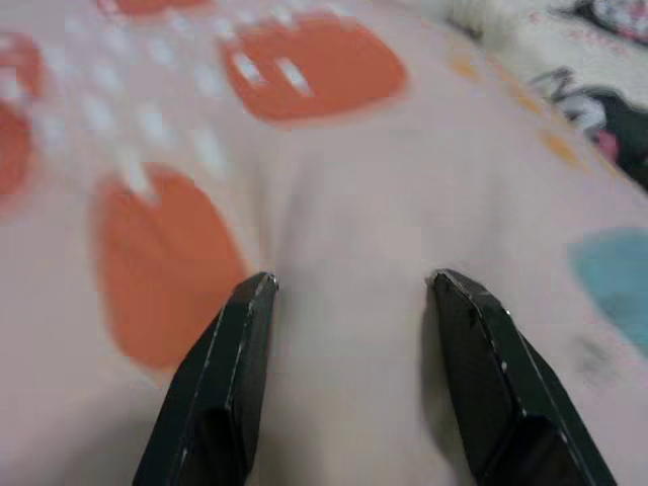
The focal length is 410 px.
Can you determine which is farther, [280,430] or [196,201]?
[196,201]

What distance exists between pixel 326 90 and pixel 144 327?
3.96 inches

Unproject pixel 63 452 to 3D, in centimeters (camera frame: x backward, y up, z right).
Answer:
(-8.1, -4.2, -5.2)

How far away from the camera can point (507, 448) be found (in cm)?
7.0

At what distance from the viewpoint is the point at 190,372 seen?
7.0 centimetres

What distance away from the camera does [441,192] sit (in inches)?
4.83

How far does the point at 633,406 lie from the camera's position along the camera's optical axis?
0.091 metres

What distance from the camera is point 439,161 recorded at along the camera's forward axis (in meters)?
0.131

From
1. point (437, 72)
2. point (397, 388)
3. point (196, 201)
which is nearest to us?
point (397, 388)

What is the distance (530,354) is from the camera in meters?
0.076

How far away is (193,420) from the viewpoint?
0.063 metres

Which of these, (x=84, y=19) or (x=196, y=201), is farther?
(x=84, y=19)

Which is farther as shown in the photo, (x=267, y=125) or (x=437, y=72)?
(x=437, y=72)

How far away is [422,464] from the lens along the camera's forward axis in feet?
0.291

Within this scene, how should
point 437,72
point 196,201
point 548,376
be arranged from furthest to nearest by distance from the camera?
point 437,72 → point 196,201 → point 548,376

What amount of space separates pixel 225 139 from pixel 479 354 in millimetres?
100

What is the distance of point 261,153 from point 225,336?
0.069 meters

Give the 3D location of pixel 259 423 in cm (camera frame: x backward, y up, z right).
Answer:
(-9.0, -4.0, -1.5)

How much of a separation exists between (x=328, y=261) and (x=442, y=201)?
3.9 centimetres

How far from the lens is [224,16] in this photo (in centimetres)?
17.6

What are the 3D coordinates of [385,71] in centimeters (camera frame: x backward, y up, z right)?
(-15.7, 6.5, 2.3)

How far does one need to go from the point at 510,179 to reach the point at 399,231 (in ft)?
0.136

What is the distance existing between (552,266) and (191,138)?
0.376 ft
